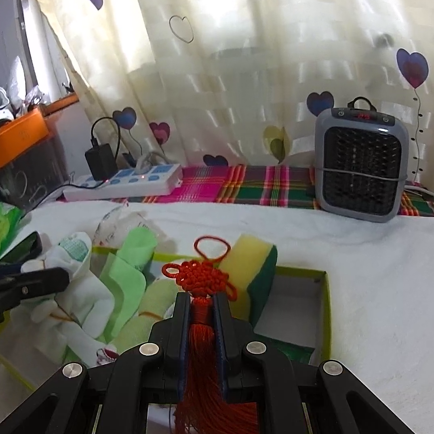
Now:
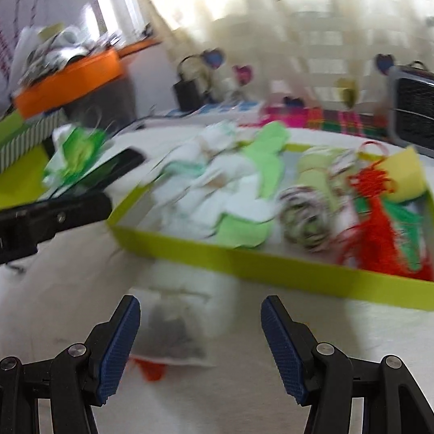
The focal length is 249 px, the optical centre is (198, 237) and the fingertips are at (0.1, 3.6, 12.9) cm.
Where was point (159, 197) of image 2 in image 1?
[32, 319]
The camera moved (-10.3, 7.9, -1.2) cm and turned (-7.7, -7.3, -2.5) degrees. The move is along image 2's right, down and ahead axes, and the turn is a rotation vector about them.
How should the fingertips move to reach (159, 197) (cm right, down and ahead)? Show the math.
In image 1: (32, 319)
Lens distortion: too large to triangulate
Depth: about 20.4 cm
Right of the camera = (x - centre x) * depth / focal length = (159 - 198) * 20.4 / 249 = -3.2 cm
Down from the camera = (y - centre y) * depth / focal length = (197 - 237) * 20.4 / 249 = -3.3 cm
Offset = (right, down, depth) - fingertips = (-3.2, -3.3, 20.4) - (0.1, 3.6, 12.9) = (-3.3, -6.9, 7.5) cm
Is that point where the fingertips would close? no
